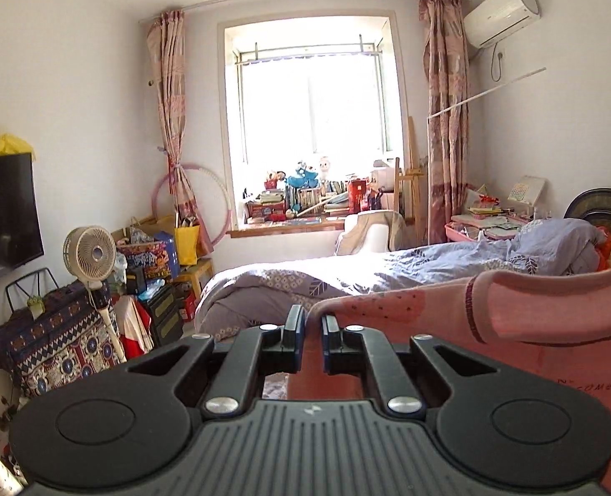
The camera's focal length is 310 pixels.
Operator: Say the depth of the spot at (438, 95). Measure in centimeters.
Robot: 204.9
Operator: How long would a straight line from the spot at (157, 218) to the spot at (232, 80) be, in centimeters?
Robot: 141.9
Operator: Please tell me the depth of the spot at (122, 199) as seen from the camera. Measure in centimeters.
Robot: 202.7
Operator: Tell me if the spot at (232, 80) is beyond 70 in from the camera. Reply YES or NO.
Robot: YES.
